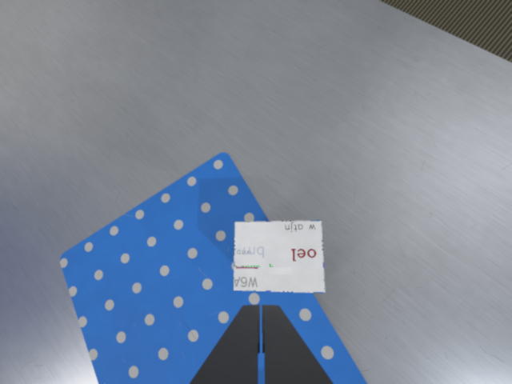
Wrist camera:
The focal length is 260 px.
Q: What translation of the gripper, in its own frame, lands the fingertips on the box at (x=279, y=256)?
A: 1.6 centimeters right, 0.1 centimeters up and 8.0 centimeters forward from the fingertips.
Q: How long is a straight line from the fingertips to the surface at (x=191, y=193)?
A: It's 21.6 centimeters.
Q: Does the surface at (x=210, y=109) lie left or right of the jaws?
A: The surface at (x=210, y=109)? left.
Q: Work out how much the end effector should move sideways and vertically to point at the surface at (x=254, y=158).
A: Correction is 0.8 centimeters left and 8.8 centimeters up.
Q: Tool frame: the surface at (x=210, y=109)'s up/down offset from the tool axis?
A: That's 15.5 centimeters up, gripper frame.
